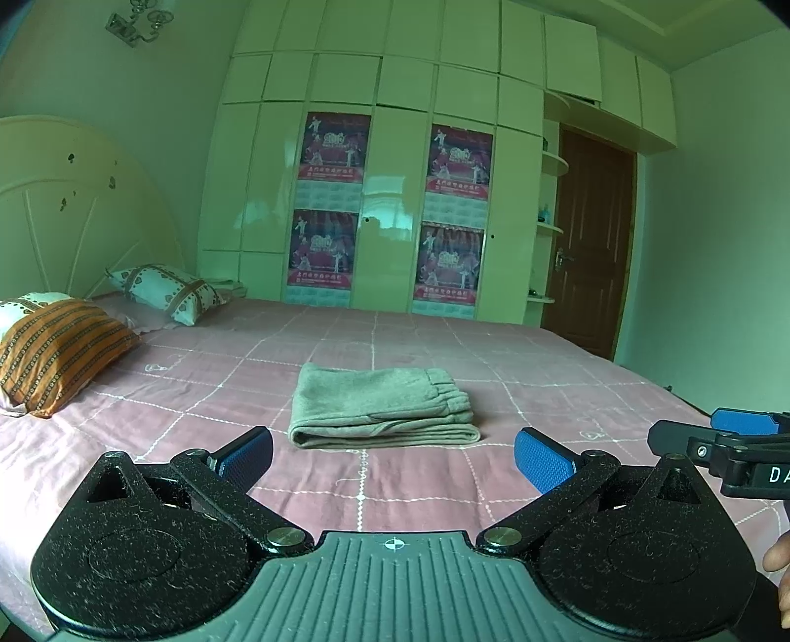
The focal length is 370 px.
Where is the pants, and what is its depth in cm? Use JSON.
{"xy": [383, 407], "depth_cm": 59.0}
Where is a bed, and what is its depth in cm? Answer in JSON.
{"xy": [518, 360], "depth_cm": 108.1}
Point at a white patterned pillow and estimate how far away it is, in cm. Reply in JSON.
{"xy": [171, 291], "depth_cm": 103.3}
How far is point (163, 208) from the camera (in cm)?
146.6
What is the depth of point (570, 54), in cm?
184.3
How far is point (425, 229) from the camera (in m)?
2.17
